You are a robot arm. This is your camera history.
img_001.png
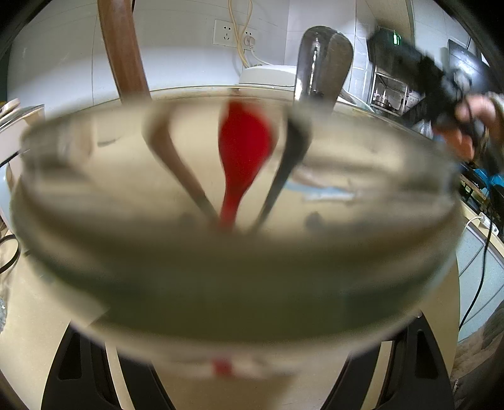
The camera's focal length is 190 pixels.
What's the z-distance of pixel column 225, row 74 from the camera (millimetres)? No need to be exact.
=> 481 mm
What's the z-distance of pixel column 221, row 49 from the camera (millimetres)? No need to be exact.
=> 419 mm
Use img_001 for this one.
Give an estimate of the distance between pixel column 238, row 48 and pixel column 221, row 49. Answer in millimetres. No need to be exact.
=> 68 mm
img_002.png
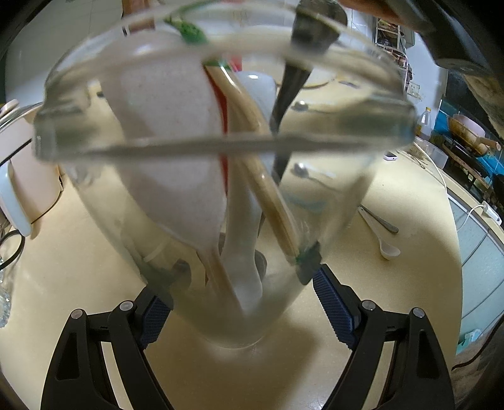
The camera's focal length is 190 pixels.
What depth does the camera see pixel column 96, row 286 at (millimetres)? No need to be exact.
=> 141 mm
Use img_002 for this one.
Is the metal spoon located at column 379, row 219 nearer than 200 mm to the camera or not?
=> No
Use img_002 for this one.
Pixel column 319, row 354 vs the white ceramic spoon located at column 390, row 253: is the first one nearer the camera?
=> Yes
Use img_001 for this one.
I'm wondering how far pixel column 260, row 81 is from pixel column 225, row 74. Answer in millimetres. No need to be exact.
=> 157 mm
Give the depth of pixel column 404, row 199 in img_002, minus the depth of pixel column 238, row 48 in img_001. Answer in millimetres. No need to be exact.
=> -169 mm
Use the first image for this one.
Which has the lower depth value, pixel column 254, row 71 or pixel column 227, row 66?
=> Pixel column 254, row 71
